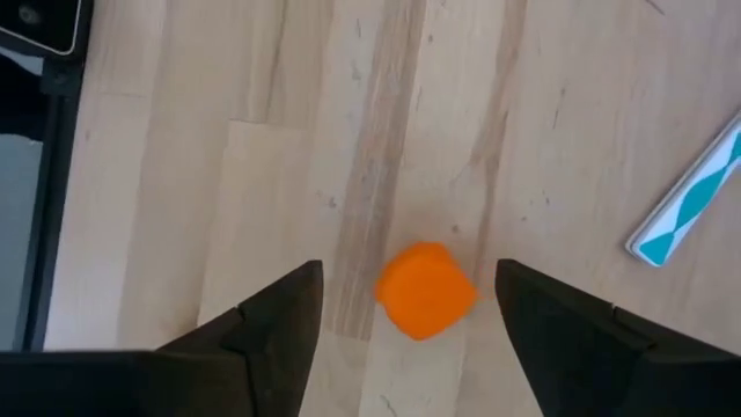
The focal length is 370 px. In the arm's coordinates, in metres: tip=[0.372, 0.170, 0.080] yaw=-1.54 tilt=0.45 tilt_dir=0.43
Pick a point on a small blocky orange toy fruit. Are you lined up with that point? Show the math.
Small blocky orange toy fruit: pixel (425, 289)
Where the gripper would land: (418, 260)
Error right in the image ≈ 0.003 m
Error up in the image ≈ -0.012 m
Image right, in the arm's axes = (cos(yaw), sin(yaw)) = (cos(-1.54), sin(-1.54)) = (0.031, -1.000)
Image up, in the arm's axes = (-sin(yaw), cos(yaw)) = (1.000, 0.031)
Move = error right * image right + error up * image up = 0.003 * (0.031, -1.000) + (-0.012) * (1.000, 0.031) = (-0.012, -0.003) m
New position = tip + move = (0.372, 0.170) + (-0.012, -0.003) = (0.360, 0.167) m
Length of the move = sqrt((-0.012)^2 + (-0.003)^2) = 0.012 m
Lined up (within 0.02 m)? 0.012 < 0.02, so yes
